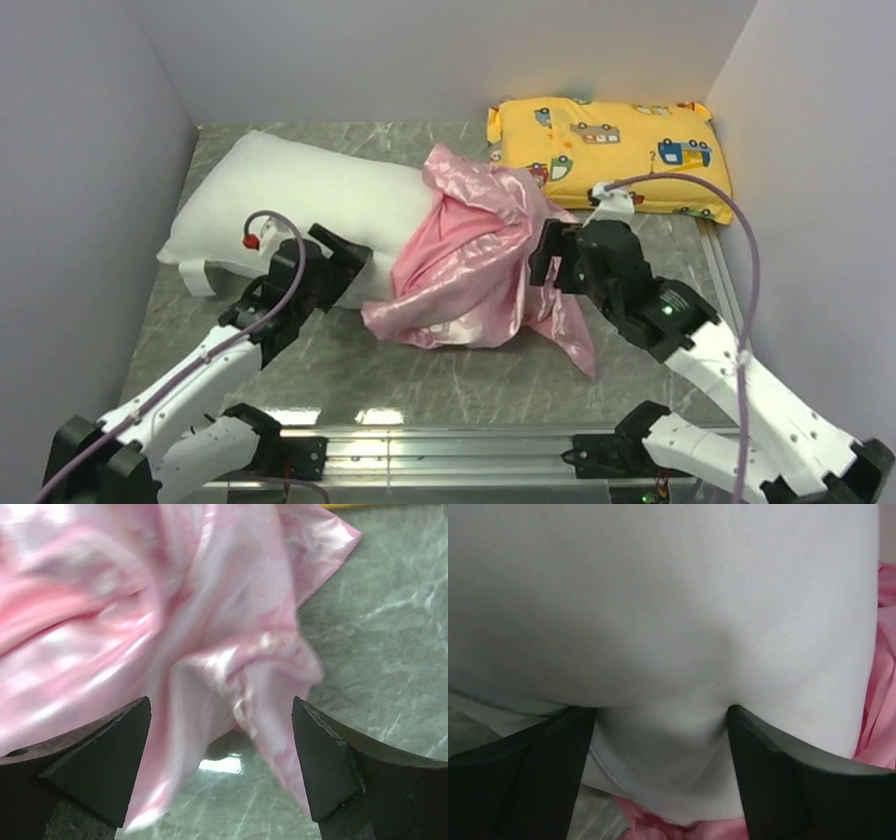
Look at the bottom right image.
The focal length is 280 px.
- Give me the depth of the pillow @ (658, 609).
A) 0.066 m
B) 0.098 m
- B
